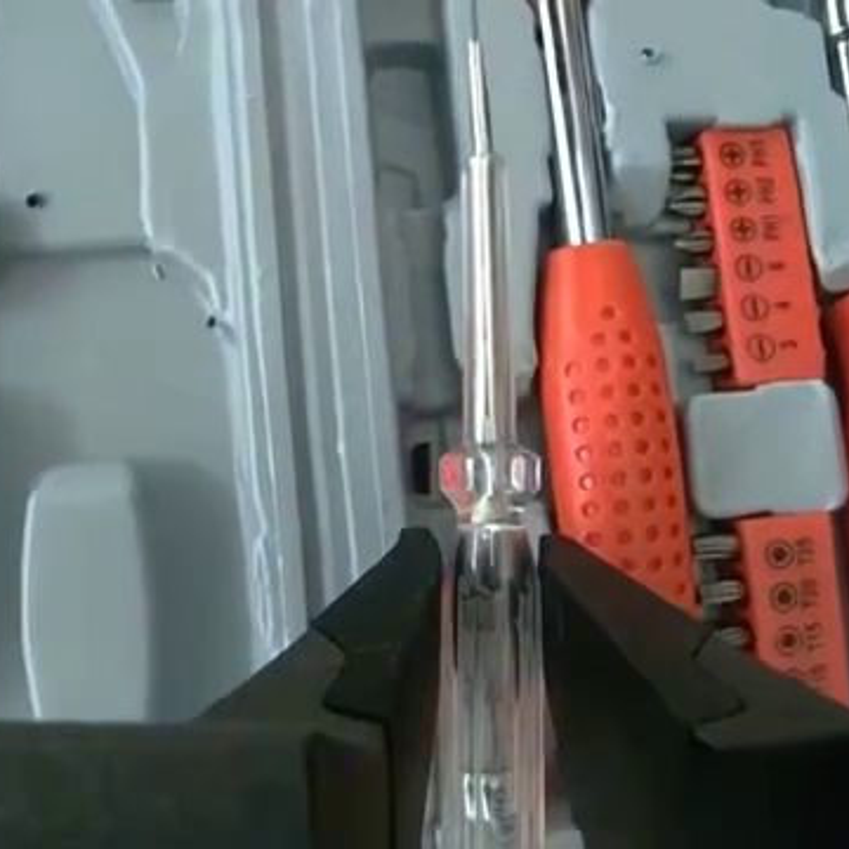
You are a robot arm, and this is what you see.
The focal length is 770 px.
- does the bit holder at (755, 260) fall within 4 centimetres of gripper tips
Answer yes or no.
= No.
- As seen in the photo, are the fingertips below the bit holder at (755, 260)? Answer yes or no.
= Yes.
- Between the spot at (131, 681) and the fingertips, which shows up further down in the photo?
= The spot at (131, 681).
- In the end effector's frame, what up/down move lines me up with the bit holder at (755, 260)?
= 3.7 centimetres up.
